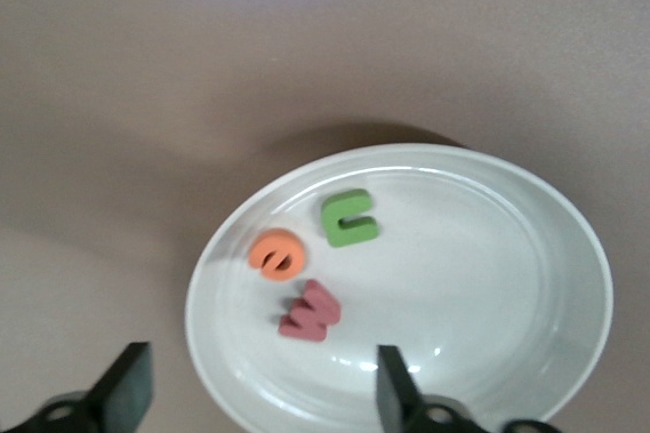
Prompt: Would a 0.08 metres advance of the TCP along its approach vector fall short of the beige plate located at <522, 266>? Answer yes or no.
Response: no

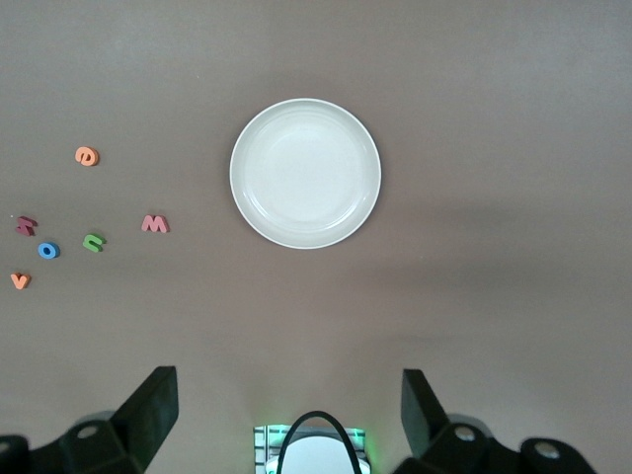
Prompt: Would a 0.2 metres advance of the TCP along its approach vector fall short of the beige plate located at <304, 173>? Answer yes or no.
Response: yes

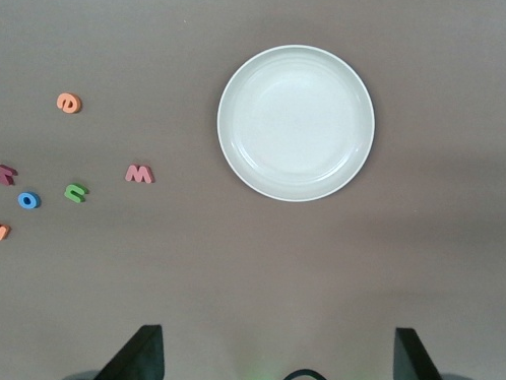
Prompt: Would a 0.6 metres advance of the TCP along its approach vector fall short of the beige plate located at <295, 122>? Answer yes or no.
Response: no

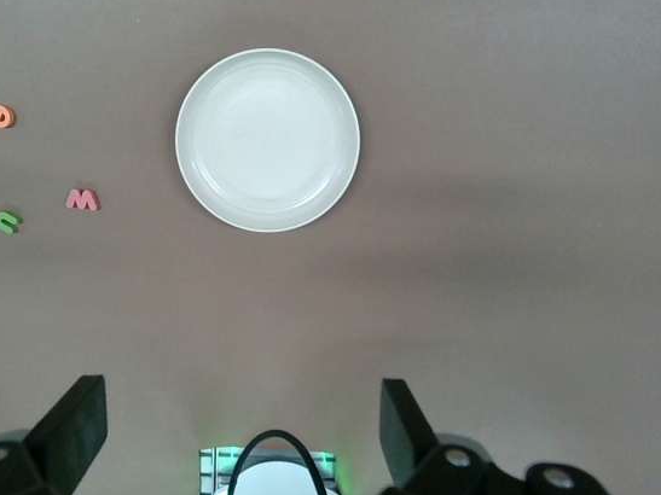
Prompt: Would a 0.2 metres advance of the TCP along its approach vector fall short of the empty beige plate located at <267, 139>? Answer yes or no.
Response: yes

